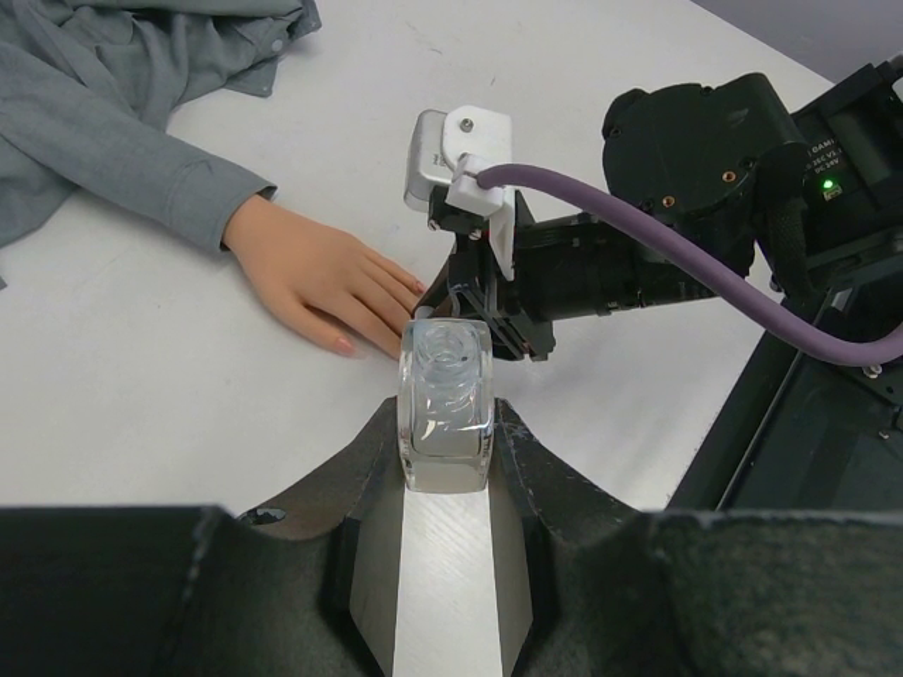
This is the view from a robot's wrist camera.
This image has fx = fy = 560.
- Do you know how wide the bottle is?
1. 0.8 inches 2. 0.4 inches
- 1. 0.8 inches
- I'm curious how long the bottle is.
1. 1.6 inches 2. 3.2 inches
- 1. 1.6 inches
